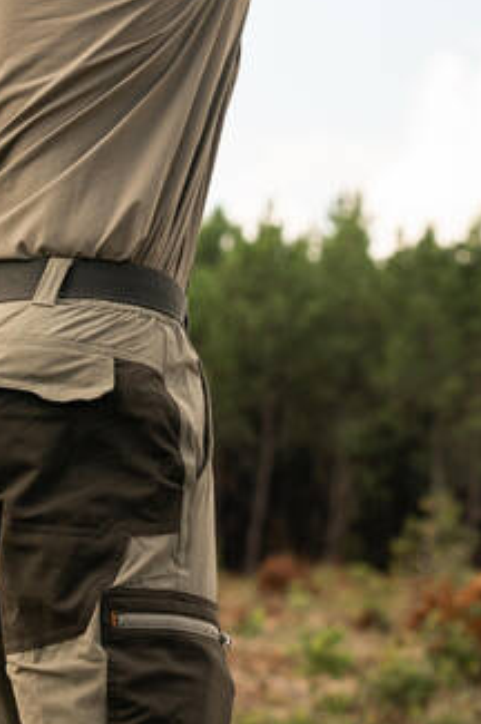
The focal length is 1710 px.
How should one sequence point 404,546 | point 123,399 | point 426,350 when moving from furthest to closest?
point 426,350, point 404,546, point 123,399

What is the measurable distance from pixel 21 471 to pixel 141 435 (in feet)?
0.52

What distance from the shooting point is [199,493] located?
2.27 m

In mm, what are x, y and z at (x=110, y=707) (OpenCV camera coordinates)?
(-161, 422, 2131)

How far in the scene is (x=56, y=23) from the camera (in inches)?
86.5

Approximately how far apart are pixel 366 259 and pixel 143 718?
2920cm

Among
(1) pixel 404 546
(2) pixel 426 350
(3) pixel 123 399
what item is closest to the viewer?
(3) pixel 123 399

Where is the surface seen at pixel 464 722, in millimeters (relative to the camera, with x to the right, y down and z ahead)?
(1304, 2104, 10344)

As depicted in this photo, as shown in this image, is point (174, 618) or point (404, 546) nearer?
point (174, 618)

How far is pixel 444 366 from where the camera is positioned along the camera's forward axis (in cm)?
2901

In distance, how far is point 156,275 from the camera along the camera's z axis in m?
2.25

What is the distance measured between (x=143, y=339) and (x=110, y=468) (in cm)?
17

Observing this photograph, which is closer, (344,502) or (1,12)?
(1,12)

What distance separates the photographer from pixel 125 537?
84.6 inches

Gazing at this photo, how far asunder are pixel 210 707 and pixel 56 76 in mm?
827

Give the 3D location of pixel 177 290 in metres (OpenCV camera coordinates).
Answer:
(-0.09, -0.10, 2.29)

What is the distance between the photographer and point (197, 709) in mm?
2174

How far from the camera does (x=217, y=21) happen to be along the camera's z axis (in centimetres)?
227

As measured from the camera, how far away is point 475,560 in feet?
97.4

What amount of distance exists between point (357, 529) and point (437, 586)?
63.0ft

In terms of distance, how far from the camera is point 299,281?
30.4 m

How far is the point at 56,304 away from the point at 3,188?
0.18 m

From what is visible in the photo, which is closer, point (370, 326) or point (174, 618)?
point (174, 618)
